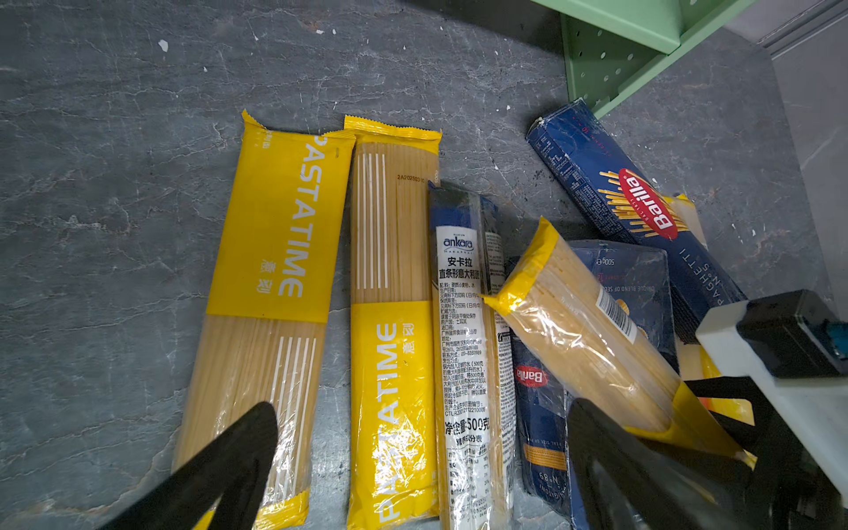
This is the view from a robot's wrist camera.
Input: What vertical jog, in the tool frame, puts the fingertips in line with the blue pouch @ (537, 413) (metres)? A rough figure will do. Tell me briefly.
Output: Shift 0.13m down.
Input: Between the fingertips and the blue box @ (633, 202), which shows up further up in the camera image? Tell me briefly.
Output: The blue box @ (633, 202) is further up in the camera image.
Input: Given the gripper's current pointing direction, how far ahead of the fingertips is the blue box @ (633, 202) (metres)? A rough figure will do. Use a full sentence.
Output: The approach-axis offset between the TCP and the blue box @ (633, 202) is 0.23m.
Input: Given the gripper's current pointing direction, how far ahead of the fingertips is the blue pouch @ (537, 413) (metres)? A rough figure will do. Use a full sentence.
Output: The approach-axis offset between the TCP and the blue pouch @ (537, 413) is 0.10m.
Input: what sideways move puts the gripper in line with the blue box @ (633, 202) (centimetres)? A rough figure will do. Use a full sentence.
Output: To be in line with the blue box @ (633, 202), the fingertips should slide 22cm to the right.
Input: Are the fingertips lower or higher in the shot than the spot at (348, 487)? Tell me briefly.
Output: The fingertips are higher in the shot.
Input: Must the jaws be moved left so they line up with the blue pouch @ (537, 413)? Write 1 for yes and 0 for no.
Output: 0
